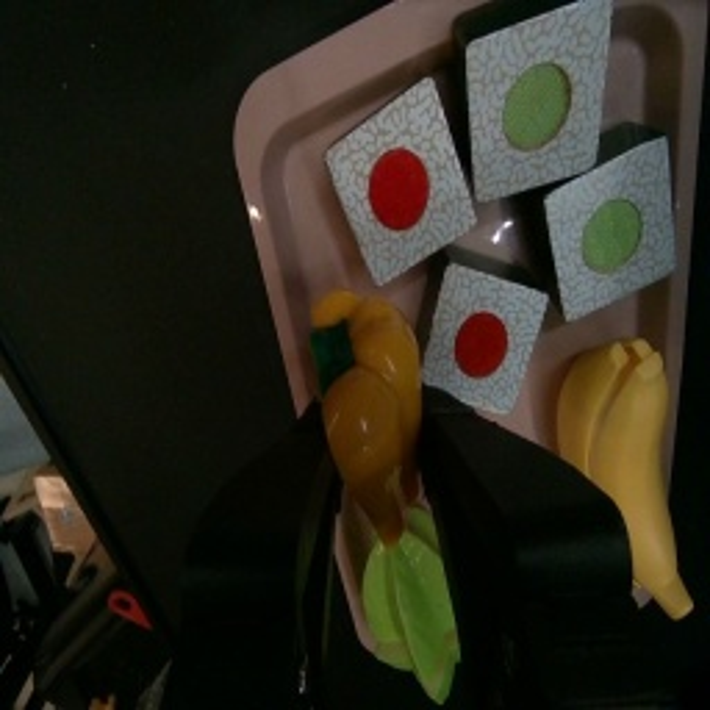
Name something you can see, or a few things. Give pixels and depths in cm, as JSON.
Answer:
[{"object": "pale pink rectangular tray", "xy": [281, 223], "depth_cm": 16.2}, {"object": "yellow banana", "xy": [636, 459], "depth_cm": 15.2}]

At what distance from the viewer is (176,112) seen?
6.16 inches

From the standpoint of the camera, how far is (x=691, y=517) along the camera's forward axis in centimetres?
21.2

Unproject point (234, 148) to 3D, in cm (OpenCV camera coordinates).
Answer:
(-4.5, -5.6, 16.0)

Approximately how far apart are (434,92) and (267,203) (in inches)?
2.49

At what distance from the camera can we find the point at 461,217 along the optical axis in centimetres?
14.4

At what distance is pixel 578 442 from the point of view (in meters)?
0.165

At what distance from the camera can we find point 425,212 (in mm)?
144

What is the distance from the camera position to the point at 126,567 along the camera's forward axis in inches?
8.96

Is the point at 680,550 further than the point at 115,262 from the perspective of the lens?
Yes

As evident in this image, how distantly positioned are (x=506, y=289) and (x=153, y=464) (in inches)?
6.61

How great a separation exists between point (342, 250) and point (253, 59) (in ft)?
0.193

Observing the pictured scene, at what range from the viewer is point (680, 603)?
0.546ft

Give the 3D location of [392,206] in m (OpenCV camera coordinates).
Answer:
(0.012, -0.036, 0.143)

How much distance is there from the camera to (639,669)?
63 mm

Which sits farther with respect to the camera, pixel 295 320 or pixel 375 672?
pixel 375 672

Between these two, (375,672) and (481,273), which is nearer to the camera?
(481,273)

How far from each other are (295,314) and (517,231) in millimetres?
86
